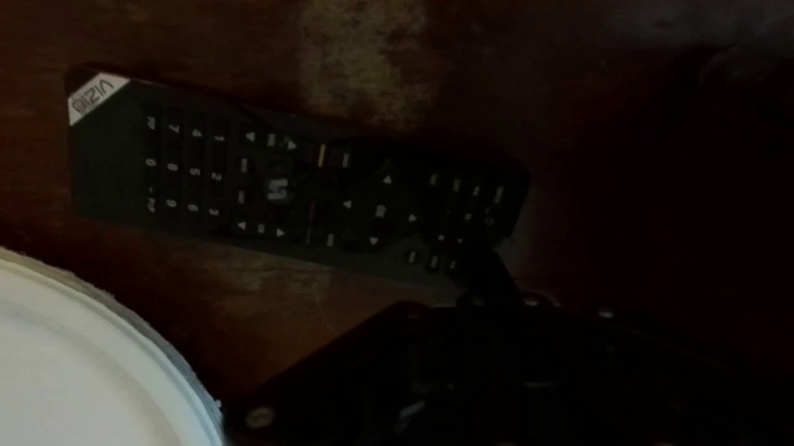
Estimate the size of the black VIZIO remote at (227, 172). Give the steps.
Actual size ≈ 16.3 cm
Edge pixels: (68, 138), (509, 234)
Size in the image = √((509 − 68)² + (234 − 138)²) = 451 px
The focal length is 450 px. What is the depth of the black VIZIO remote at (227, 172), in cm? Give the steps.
Distance from the camera = focal length × actual size / size in the image = 450 × 16.3 / 451 = 16.3 cm
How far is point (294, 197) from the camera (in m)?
0.171
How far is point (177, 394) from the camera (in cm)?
19.5
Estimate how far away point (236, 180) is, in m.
0.167
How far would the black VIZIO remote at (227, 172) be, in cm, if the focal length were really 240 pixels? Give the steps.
Distance from the camera = focal length × actual size / size in the image = 240 × 16.3 / 451 = 8.7 cm
